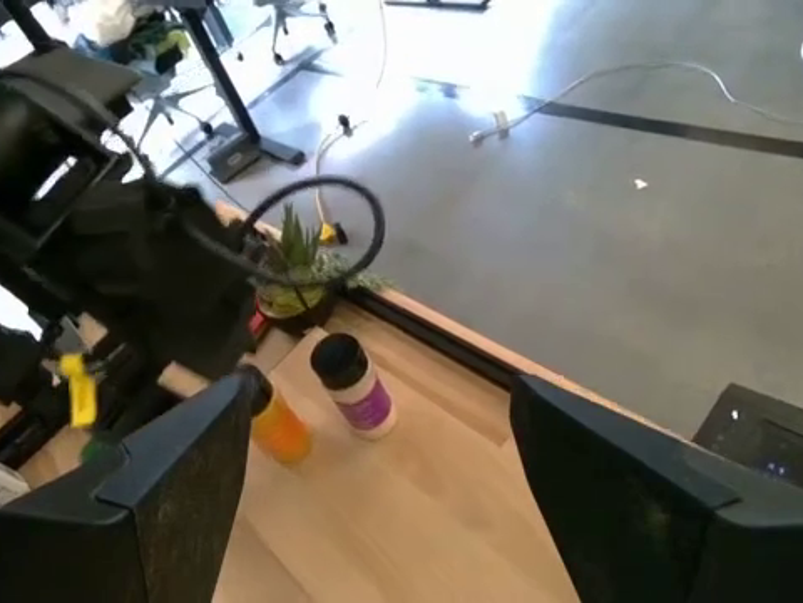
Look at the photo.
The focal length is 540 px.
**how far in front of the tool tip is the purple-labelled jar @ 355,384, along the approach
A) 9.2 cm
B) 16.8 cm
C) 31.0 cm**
C) 31.0 cm

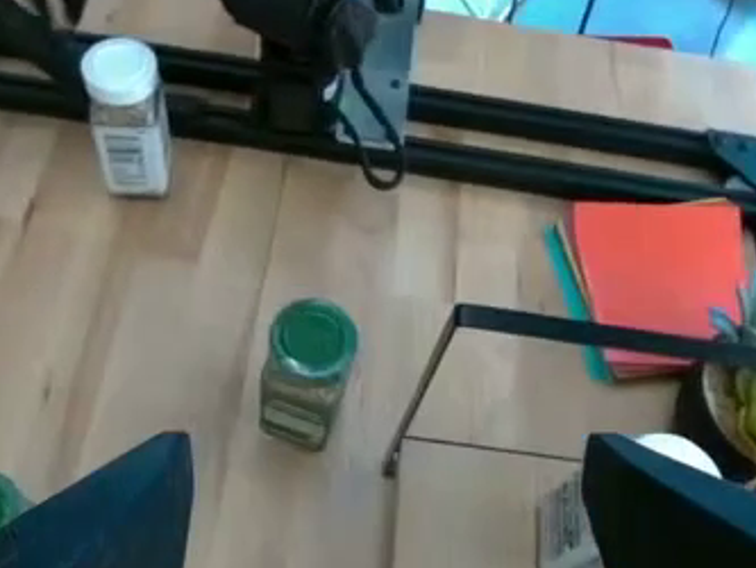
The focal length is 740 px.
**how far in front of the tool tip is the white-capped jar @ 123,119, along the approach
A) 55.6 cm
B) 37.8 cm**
B) 37.8 cm

